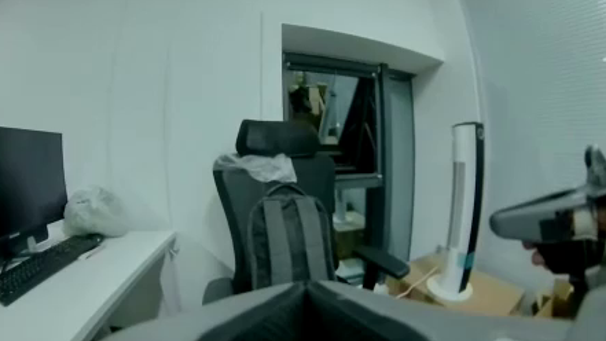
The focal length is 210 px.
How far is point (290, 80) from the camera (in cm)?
153.5
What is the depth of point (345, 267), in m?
2.110
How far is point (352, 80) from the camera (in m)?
1.750
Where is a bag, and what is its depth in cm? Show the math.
Position in the image: (287, 224)
Edge pixels: (247, 238), (332, 229)
Size in pixels = sqrt((332 - 247)^2 + (238 - 229)^2) = 85 px
Physical size ≈ 28.6 cm
Depth = focal length * physical size / size in pixels = 210 * 28.6 / 85 = 70.7 cm
